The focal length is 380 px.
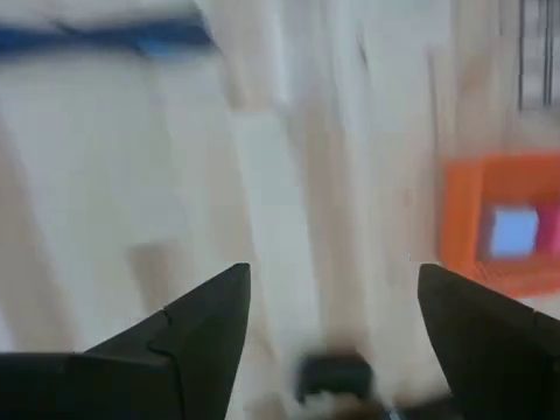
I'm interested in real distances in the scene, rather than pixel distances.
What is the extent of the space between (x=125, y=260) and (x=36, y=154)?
0.09 metres

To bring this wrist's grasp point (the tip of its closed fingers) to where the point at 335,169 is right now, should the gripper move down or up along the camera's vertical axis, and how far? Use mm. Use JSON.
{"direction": "up", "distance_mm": 50}

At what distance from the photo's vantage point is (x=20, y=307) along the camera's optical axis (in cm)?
26.8

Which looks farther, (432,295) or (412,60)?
(412,60)

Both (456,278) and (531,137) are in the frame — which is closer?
(456,278)

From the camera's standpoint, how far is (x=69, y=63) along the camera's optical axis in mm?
236

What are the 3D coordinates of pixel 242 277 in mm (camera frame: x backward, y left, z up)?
(-95, 9, -17)

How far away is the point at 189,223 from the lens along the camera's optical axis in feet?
0.90

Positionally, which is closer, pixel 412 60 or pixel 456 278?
pixel 456 278

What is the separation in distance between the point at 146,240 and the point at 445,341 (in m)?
0.23

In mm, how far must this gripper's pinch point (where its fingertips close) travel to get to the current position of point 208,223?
183

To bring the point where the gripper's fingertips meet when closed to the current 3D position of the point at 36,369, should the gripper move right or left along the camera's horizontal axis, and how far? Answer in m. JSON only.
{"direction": "left", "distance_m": 0.039}

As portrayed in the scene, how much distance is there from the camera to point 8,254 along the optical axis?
10.14 inches

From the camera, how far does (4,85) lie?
0.23 m

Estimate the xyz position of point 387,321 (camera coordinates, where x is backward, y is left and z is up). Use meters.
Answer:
(-0.332, -0.097, -0.100)

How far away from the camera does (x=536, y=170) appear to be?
1.027 ft

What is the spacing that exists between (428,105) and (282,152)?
12.1cm

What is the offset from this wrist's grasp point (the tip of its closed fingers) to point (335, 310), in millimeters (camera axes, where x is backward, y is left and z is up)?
(-210, -31, -67)

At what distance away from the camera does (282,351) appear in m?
0.32

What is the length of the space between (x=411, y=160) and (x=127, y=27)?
0.719 ft

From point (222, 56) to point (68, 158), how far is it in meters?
0.12

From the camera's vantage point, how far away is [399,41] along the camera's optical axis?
271 mm

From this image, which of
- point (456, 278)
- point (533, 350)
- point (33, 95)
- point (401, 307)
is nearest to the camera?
point (533, 350)

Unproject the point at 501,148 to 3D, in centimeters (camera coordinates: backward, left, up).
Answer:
(-31.0, -18.8, 5.2)

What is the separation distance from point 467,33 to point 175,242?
0.27 metres

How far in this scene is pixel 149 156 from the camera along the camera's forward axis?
0.848 ft

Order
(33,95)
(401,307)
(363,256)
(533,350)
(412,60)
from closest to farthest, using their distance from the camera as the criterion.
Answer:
(533,350) → (33,95) → (412,60) → (363,256) → (401,307)
